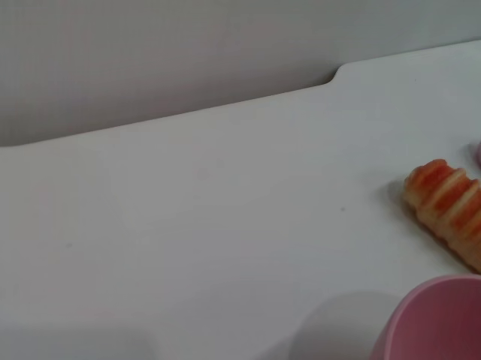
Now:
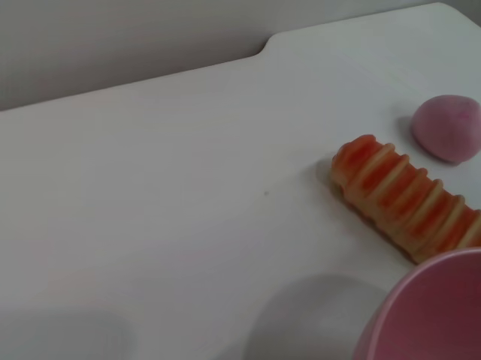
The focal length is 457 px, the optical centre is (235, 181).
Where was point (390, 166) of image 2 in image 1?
[463, 190]
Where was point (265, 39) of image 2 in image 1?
[334, 69]
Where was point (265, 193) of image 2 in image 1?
[341, 210]
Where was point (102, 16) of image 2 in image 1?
[200, 49]
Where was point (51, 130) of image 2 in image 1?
[155, 147]
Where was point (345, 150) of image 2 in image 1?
[418, 173]
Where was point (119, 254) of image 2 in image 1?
[216, 257]
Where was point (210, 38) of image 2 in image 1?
[287, 68]
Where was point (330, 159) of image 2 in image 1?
[402, 181]
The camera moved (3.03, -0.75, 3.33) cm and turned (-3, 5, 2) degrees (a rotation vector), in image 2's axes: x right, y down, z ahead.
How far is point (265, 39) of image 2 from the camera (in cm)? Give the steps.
Match in image 1: (334, 69)
Lens distortion: small
Without the rotation = (334, 69) rotated by (3, -5, -2) degrees = (290, 42)
Shift in x = 290 − 265 = 25 px
Pixels from centre = 290 − 235 = 55 px
Depth = (focal length × move right − pixels from centre × move ahead) / shift = (457 × 3.03 − 55 × 3.33) / 25 = (1384.71 − 183.15) / 25 = 1201.56 / 25 = 48.1 cm
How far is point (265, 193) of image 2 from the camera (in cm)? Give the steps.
Match in image 1: (341, 210)
Lens distortion: small
Without the rotation = (341, 210) rotated by (3, -5, -2) degrees = (300, 183)
Shift in x = 300 − 265 = 35 px
Pixels from centre = 300 − 235 = 65 px
Depth = (focal length × move right − pixels from centre × move ahead) / shift = (457 × 3.03 − 65 × 3.33) / 35 = (1384.71 − 216.45) / 35 = 1168.26 / 35 = 33.4 cm
